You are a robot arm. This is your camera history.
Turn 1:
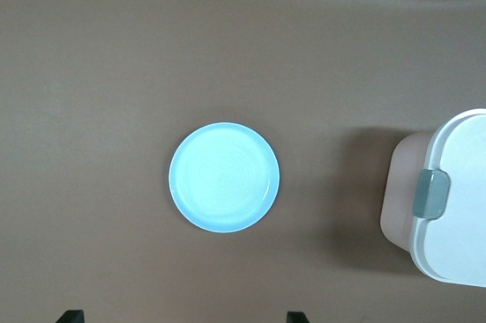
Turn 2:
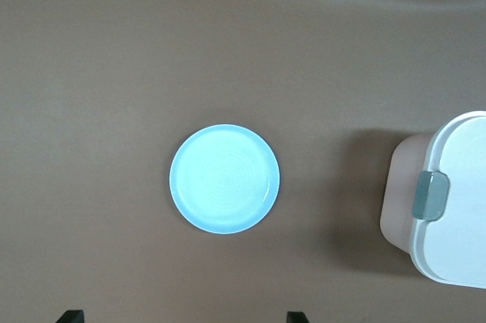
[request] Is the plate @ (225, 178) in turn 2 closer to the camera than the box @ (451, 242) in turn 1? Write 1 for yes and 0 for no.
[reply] 0
